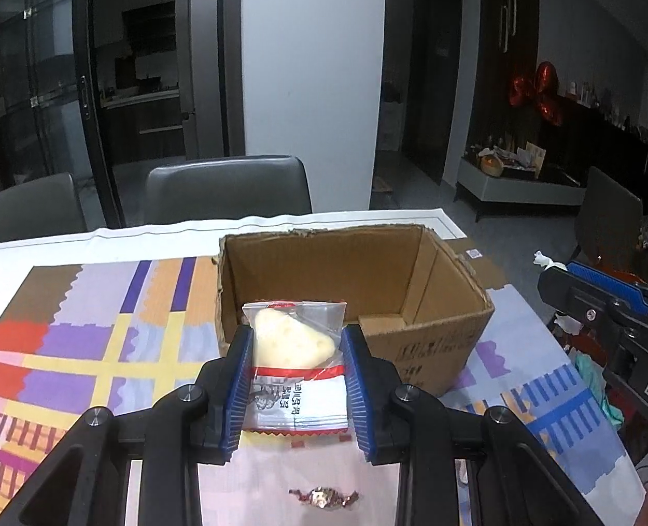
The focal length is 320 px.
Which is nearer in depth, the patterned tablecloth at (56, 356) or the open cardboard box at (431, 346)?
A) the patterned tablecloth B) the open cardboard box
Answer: B
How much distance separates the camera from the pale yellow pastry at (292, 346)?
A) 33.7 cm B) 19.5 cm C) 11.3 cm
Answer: C
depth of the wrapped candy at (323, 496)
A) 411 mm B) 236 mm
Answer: B
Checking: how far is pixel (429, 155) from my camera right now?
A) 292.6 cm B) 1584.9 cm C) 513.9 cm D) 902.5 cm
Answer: A
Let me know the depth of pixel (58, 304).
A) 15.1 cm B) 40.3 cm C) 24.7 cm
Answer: B
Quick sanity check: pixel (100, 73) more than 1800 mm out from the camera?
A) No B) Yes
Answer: B
